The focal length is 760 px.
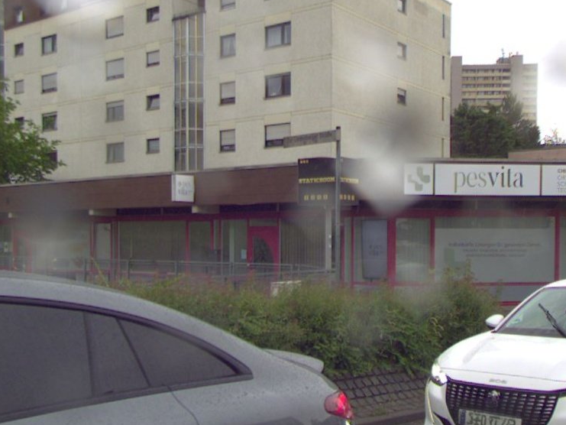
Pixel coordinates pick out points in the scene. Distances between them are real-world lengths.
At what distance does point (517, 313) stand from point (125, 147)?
45607 mm

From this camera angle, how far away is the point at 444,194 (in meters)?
20.8

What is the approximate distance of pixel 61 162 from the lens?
54146mm

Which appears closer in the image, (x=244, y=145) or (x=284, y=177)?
(x=284, y=177)

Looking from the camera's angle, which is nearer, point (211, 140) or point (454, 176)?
point (454, 176)

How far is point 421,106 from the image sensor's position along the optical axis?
4971 cm

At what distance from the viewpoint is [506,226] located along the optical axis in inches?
876

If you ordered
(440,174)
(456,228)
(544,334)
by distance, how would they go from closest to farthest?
(544,334) < (440,174) < (456,228)

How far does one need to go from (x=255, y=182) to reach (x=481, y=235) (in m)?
6.76

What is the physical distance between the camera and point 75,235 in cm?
2987

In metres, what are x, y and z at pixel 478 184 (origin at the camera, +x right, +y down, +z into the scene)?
(5.23, -0.71, 20.75)

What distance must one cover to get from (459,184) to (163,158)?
30.3 metres

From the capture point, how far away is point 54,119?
150ft

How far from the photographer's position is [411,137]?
159 feet

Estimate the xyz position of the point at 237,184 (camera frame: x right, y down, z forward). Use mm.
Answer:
(-1436, -815, 23459)

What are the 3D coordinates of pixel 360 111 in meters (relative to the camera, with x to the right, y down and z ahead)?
(4.35, -5.40, 43.45)

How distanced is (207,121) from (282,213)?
23272 millimetres

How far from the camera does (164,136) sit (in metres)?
48.2

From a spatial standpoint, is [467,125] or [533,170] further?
[467,125]

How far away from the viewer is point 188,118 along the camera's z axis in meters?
46.1

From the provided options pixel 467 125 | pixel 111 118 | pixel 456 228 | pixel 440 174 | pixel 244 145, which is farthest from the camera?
pixel 467 125

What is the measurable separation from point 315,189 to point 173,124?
106 ft

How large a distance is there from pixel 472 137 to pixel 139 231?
1836 inches
